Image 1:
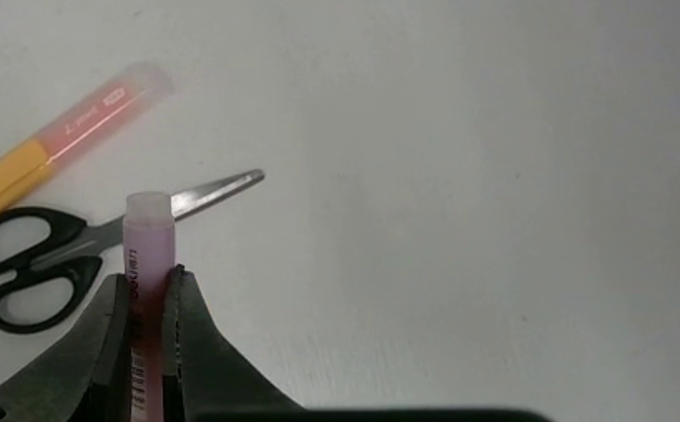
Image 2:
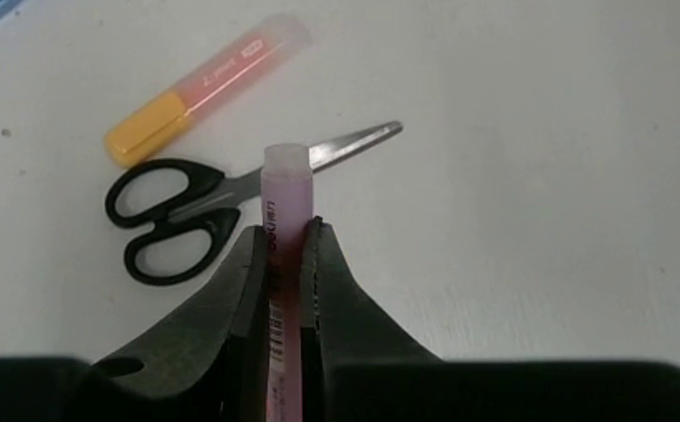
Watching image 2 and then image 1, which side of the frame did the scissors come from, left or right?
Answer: right
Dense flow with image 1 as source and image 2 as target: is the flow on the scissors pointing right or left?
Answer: right
